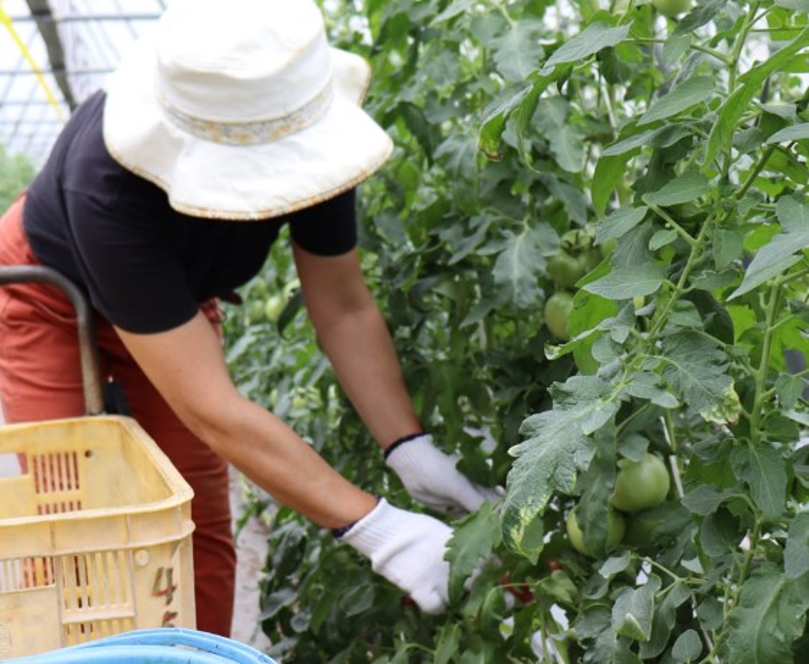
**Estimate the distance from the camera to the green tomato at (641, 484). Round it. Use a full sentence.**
The depth at the green tomato at (641, 484) is 2.1m.

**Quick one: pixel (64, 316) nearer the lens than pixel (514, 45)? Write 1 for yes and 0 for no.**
0

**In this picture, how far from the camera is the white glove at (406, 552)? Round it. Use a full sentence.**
In camera coordinates, the white glove at (406, 552) has a depth of 2.3m.

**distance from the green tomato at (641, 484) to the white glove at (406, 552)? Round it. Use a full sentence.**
Measured point to point, the green tomato at (641, 484) and the white glove at (406, 552) are 0.4m apart.

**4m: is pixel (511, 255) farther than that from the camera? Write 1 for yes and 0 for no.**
0

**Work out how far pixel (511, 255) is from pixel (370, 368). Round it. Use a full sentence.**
Measured in 3D, the distance from pixel (511, 255) to pixel (370, 368) is 0.4m.

